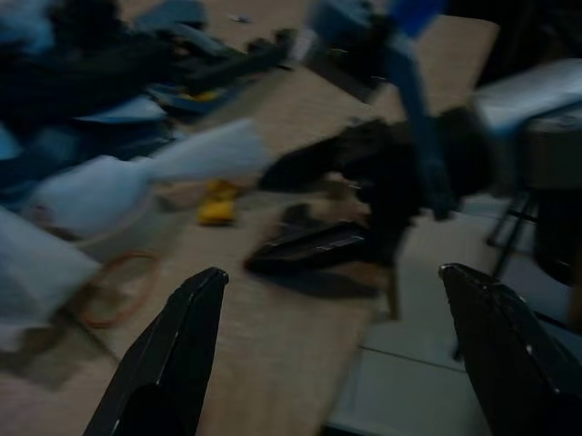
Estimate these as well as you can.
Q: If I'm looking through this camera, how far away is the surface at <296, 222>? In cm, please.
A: 24.1 cm
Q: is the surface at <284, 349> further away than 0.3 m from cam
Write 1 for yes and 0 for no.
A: 0
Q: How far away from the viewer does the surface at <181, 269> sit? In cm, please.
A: 22.5 cm
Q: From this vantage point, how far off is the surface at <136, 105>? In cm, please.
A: 32.1 cm
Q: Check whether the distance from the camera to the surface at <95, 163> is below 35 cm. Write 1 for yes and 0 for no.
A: 1
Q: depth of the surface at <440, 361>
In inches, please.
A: 35.1 in
